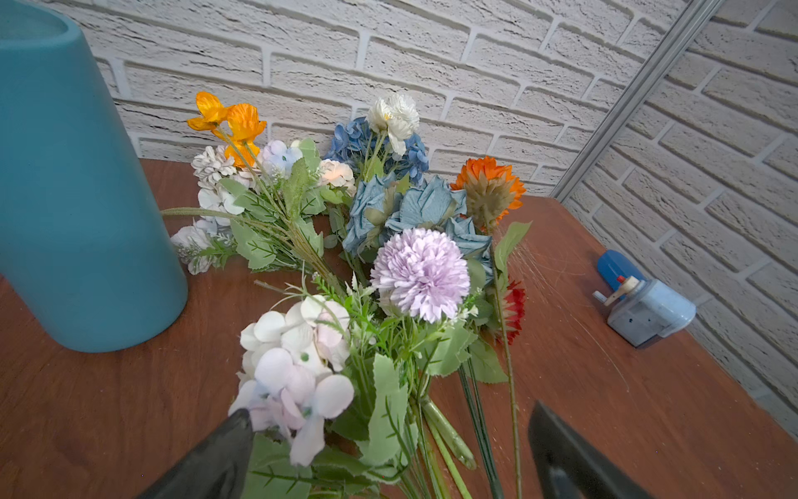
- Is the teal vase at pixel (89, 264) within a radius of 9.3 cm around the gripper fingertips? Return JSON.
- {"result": false}
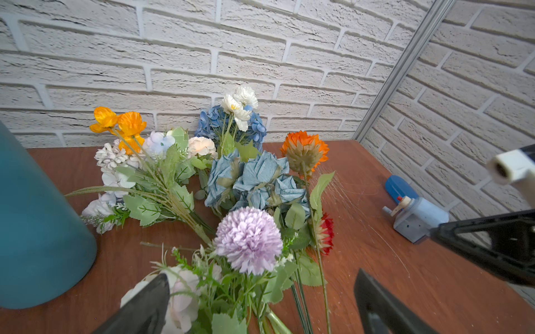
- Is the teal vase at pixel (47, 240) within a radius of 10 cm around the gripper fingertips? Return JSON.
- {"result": false}
